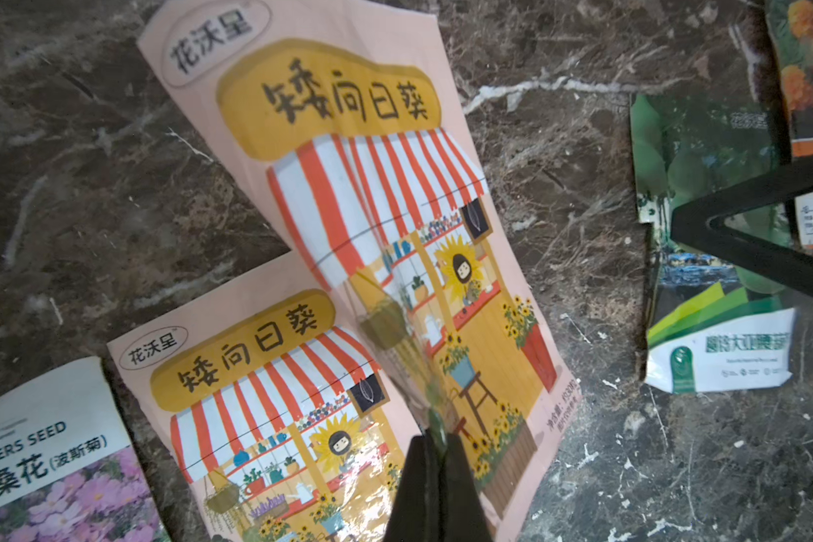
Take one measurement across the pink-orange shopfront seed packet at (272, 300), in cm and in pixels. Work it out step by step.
Actual span: about 19.6 cm
Opposite edges: (116, 361), (497, 214)
Apparent span = sqrt((497 - 116)^2 + (361 - 214)^2) = 408 px
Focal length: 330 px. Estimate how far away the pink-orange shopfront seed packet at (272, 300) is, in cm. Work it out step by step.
Depth = focal length * actual span / apparent span = 330 * 19.6 / 408 = 15.9 cm
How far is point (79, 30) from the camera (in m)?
0.16
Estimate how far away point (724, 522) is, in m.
0.21
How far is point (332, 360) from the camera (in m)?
0.17
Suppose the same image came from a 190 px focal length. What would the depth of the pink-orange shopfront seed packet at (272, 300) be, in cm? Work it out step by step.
Depth = focal length * actual span / apparent span = 190 * 19.6 / 408 = 9.1 cm
